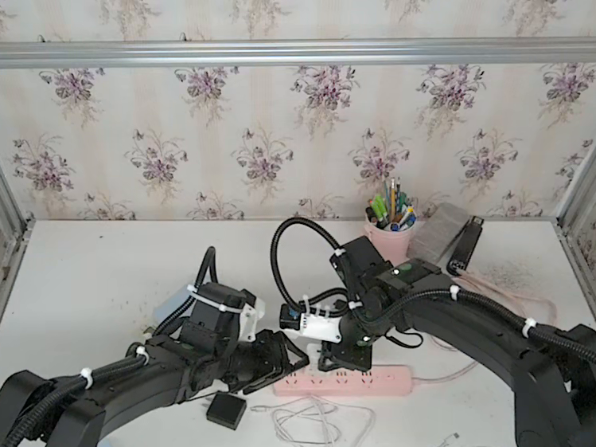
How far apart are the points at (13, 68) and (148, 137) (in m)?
0.252
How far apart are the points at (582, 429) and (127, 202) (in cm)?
95.2
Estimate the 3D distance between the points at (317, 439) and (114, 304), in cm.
45.1
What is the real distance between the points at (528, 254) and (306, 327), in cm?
58.7
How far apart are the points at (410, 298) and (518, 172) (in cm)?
67.5
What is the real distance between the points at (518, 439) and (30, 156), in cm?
98.9
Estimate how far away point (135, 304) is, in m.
1.079
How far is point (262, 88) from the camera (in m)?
1.042
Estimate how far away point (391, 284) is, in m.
0.689
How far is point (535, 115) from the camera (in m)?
1.084
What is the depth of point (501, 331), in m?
0.572
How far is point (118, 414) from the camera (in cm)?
56.2
